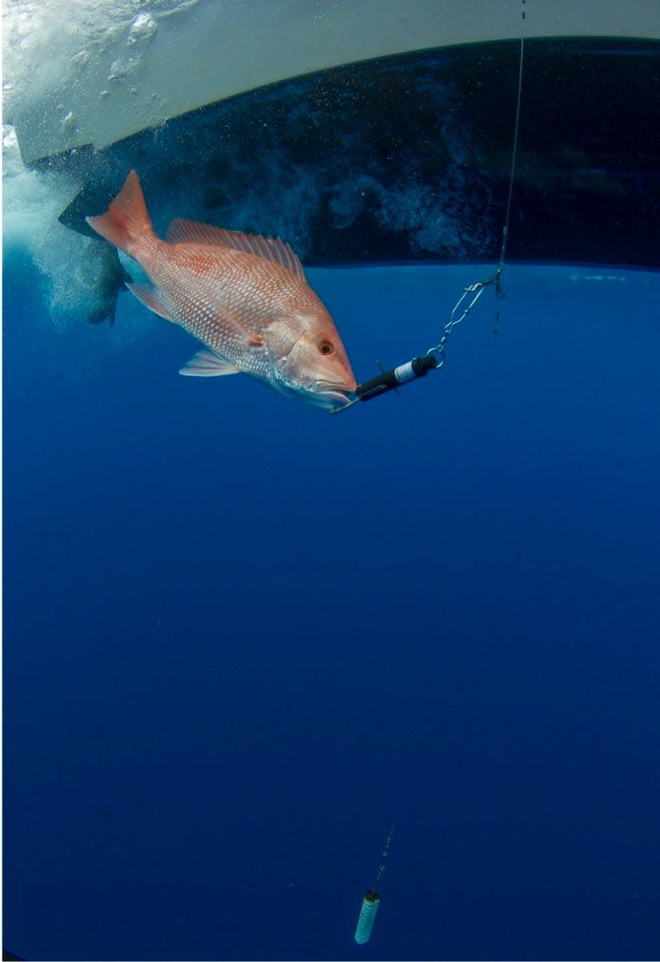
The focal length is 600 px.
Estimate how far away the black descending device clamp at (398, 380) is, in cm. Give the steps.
Opposite edges: (356, 396), (438, 359)
Physical size ≈ 33.3 cm
Apparent size = sqrt((438 - 356)^2 + (396 - 359)^2) = 90 px
Distance = focal length * physical size / apparent size = 600 * 33.3 / 90 = 222.0 cm
